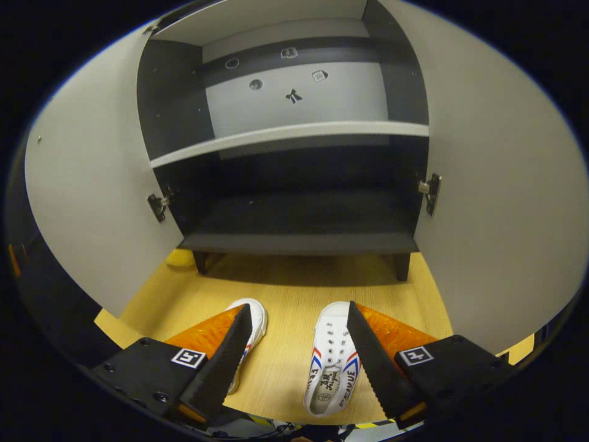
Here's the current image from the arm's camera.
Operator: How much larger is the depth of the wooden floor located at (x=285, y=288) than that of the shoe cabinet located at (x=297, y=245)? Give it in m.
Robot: 0.064m
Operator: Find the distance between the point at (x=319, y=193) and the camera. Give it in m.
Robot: 0.469m
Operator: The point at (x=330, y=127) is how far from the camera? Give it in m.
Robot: 0.195m
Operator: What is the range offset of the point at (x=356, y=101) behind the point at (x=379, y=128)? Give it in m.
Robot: 0.208m
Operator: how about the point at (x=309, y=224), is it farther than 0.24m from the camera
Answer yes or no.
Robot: Yes
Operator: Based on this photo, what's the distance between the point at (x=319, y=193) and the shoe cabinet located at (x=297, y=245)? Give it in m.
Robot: 0.211m
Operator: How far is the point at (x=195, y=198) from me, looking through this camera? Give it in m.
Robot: 0.418m
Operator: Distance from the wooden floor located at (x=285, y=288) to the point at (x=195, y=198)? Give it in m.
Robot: 0.308m
